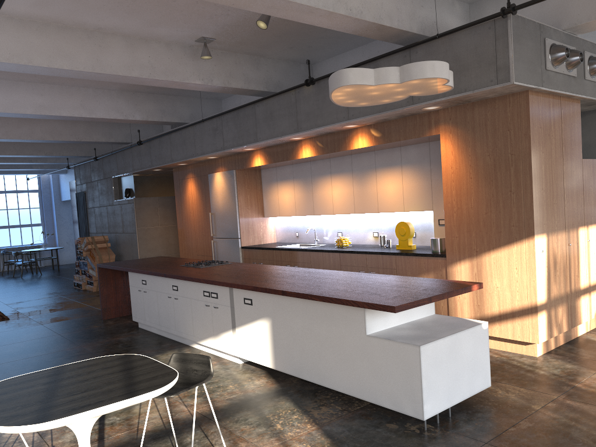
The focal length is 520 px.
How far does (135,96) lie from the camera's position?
936 cm

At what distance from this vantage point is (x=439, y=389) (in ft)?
12.7

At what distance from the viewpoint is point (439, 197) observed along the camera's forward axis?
263 inches

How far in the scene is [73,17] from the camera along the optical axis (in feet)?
18.7

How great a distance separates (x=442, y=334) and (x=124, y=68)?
16.4 feet

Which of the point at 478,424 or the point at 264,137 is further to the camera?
the point at 264,137

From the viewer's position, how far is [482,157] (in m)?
5.53

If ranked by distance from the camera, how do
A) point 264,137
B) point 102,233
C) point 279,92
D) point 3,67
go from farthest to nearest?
point 102,233 → point 264,137 → point 279,92 → point 3,67

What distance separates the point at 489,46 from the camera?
484 cm

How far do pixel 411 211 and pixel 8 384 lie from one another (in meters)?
5.40

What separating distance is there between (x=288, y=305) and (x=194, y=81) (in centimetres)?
372

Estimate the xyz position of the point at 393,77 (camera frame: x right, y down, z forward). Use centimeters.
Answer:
(58, -126, 412)

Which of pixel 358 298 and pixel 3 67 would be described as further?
pixel 3 67

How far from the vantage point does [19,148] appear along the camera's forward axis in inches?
519

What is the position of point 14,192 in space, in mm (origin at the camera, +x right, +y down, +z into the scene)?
(-11641, -1596, 19663)

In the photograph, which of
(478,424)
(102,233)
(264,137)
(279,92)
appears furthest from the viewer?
(102,233)

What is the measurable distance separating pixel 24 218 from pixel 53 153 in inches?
303

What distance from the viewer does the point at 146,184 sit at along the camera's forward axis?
1219cm

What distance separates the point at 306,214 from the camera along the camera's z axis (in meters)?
8.76

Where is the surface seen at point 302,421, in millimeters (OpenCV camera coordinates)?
(-135, 1496, 4138)

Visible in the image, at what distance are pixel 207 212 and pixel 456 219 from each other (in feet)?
19.0

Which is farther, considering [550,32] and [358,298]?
[550,32]

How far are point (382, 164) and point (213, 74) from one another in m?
2.67
